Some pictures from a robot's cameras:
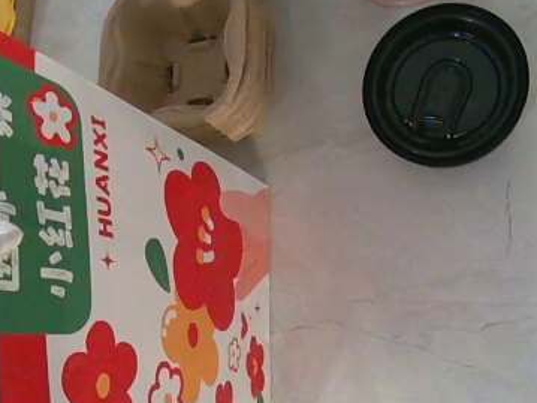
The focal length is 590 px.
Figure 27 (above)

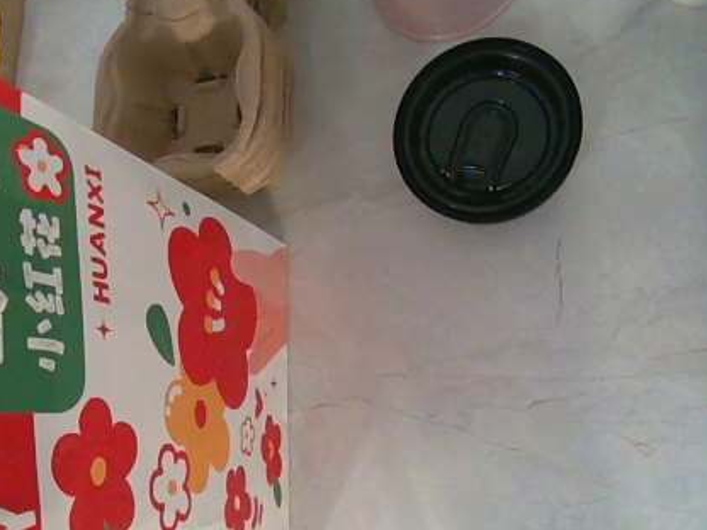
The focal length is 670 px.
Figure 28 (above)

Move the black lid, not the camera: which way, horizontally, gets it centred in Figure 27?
Left
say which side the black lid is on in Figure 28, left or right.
Right
